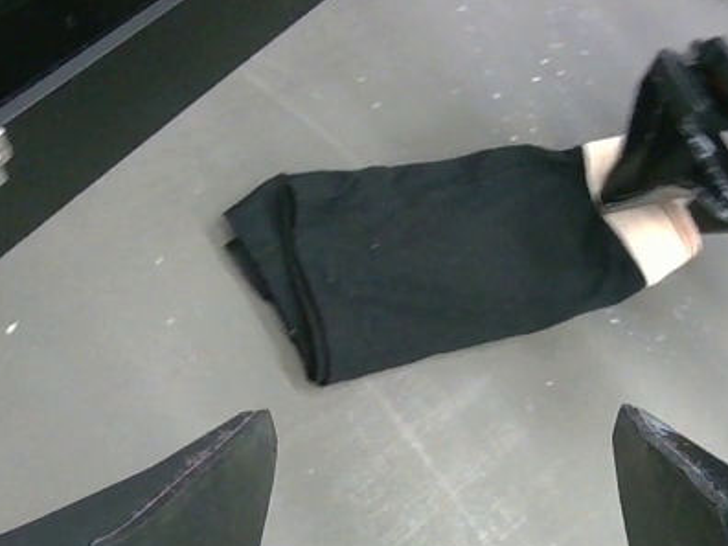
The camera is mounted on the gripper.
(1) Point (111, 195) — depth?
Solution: 33.1 cm from the camera.
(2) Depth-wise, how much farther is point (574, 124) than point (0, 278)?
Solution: By about 10.5 cm.
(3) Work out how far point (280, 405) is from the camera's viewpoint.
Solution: Around 31.1 cm.
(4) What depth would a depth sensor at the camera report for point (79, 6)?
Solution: Approximately 35.4 cm.
